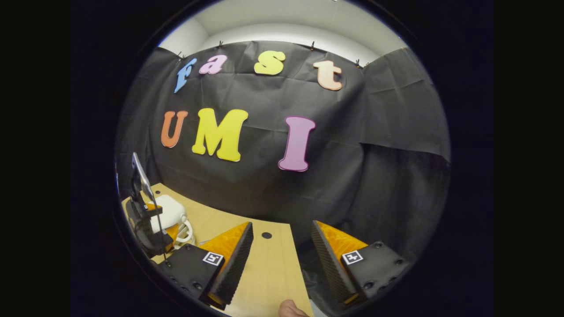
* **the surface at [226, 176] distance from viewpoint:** 785 mm
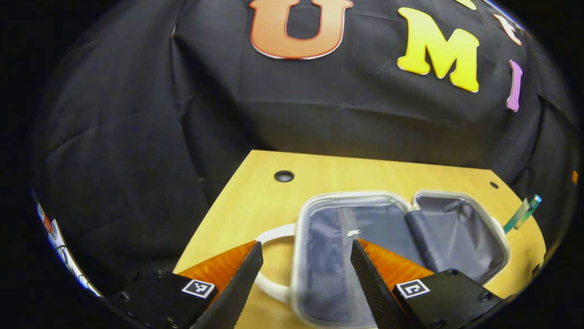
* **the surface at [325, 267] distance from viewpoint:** 192 mm
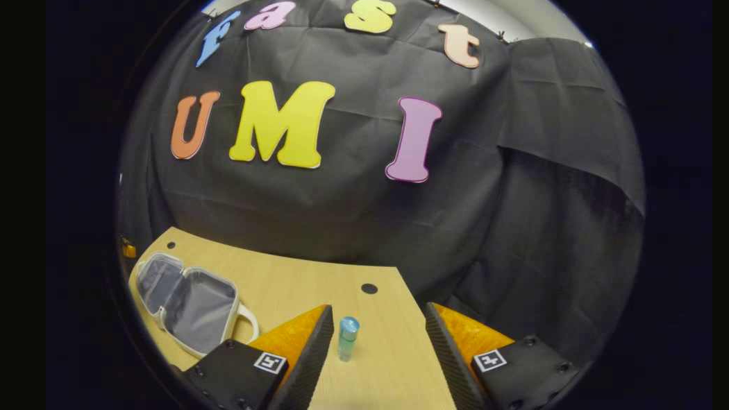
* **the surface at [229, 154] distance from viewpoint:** 659 mm
